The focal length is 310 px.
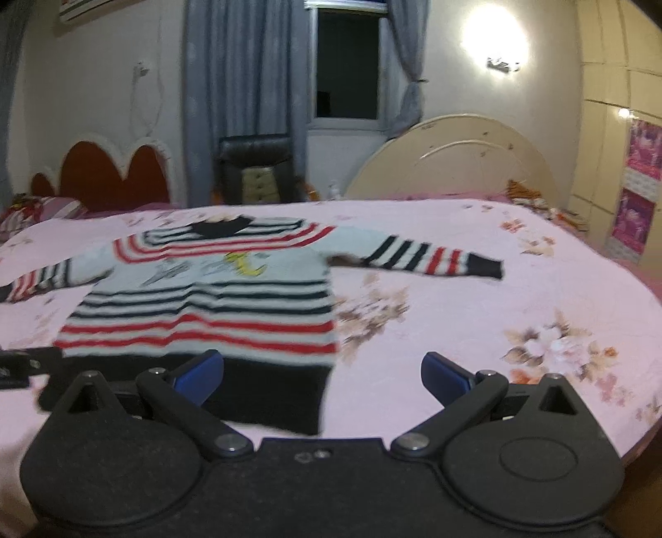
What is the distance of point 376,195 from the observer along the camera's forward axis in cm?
208.4

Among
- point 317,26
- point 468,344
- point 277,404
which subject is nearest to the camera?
point 277,404

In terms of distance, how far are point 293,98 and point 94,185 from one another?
59.59 inches

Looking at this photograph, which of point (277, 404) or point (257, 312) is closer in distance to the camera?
point (277, 404)

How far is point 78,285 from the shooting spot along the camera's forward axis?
0.472 meters

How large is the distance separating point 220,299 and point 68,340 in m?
0.261

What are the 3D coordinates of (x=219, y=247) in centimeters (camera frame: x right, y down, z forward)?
(-21.9, -7.2, 61.1)

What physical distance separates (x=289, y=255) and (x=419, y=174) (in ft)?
5.823

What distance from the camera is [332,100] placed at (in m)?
1.831

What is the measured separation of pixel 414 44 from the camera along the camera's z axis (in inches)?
59.10

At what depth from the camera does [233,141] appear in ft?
5.224

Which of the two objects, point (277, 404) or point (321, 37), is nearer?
point (277, 404)

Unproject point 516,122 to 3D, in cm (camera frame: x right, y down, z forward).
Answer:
(155.9, -129.8, 188.7)

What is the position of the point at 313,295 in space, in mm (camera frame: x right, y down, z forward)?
(-17, 20, 467)

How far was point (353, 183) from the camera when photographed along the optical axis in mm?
2032

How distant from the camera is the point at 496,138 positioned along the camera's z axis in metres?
1.916

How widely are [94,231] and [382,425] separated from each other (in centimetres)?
89.4

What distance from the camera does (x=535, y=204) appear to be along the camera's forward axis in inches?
77.44

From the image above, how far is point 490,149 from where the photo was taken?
77.06 inches

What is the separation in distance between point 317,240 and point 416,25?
1.872m

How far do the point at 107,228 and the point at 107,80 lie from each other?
1.670 meters

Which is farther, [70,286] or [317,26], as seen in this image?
[317,26]

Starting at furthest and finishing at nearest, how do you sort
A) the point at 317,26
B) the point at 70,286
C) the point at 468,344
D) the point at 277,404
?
the point at 317,26, the point at 70,286, the point at 468,344, the point at 277,404
